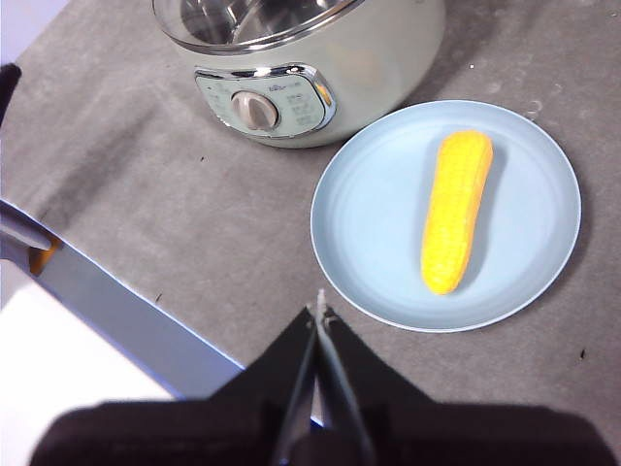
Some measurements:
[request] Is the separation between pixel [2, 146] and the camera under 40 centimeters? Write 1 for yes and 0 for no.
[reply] 0
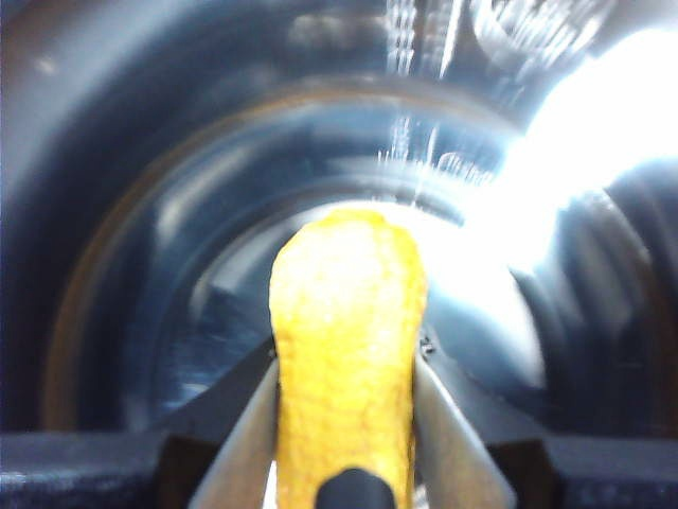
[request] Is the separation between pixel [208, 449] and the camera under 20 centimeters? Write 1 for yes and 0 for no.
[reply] 1
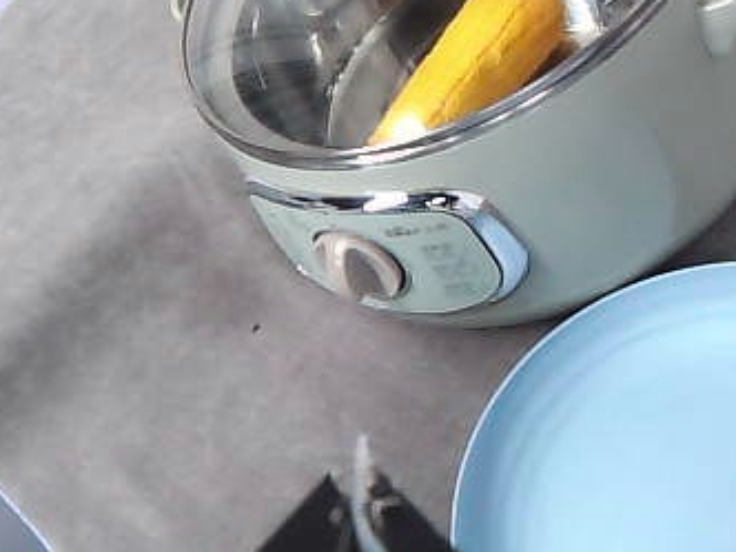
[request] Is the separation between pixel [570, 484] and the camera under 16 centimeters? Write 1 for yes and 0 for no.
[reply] 0
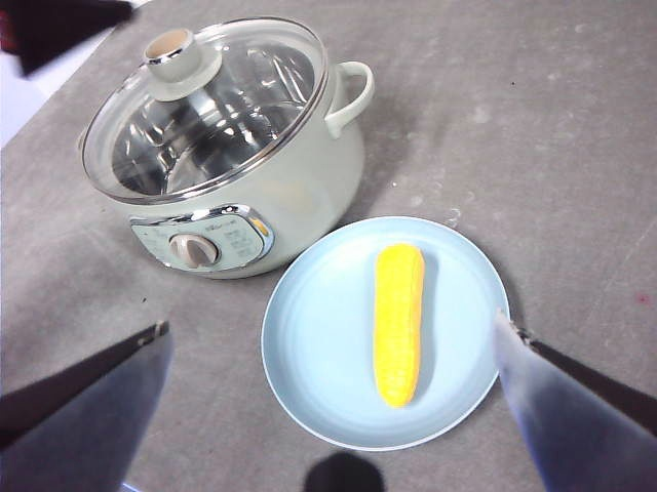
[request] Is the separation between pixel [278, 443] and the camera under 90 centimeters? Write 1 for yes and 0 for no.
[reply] 1
